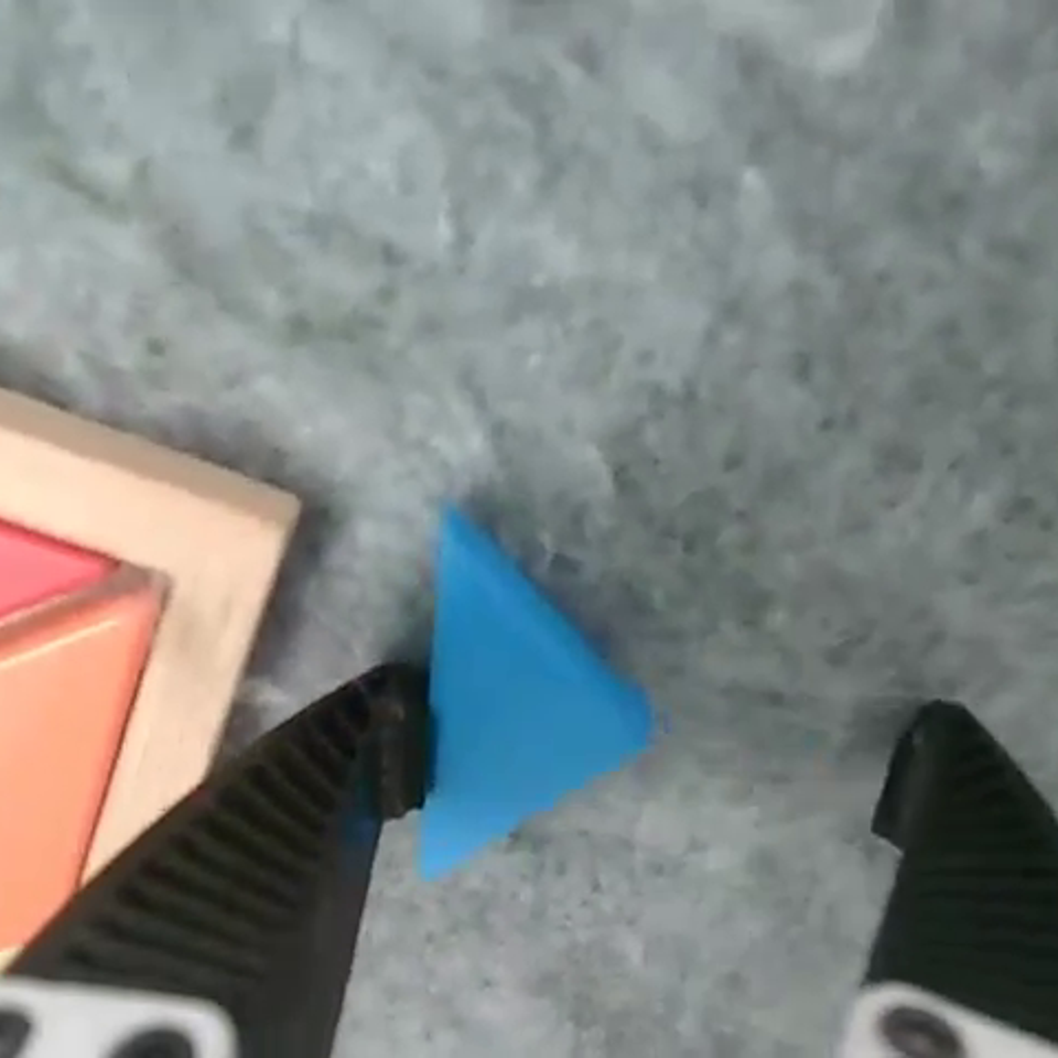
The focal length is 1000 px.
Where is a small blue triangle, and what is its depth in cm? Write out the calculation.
Position in the image: (534, 715)
Edges: (431, 692), (647, 705)
Apparent span = sqrt((647 - 431)^2 + (705 - 692)^2) = 216 px
Real span ≈ 2.4 cm
Depth = focal length * real span / apparent span = 1000 * 2.4 / 216 = 11.1 cm
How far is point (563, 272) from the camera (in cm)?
9.7
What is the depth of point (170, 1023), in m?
0.073
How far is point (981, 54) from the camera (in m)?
0.089
